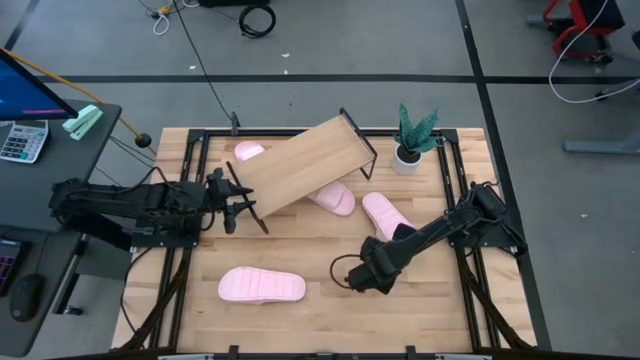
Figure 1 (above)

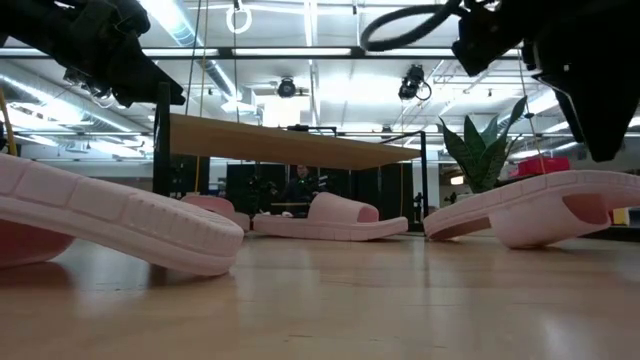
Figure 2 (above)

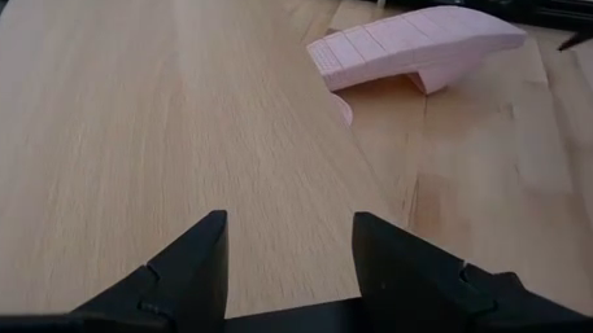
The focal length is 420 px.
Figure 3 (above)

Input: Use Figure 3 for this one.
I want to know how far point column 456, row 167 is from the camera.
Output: I'd estimate 423 mm.
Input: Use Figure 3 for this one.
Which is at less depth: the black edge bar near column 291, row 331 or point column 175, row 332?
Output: Point column 175, row 332.
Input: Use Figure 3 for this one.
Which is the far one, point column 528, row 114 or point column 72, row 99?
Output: It would be point column 528, row 114.
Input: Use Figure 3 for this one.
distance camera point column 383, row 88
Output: 511 mm or so.
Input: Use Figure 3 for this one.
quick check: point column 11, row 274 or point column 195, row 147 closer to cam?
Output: It looks like point column 11, row 274 is nearer.
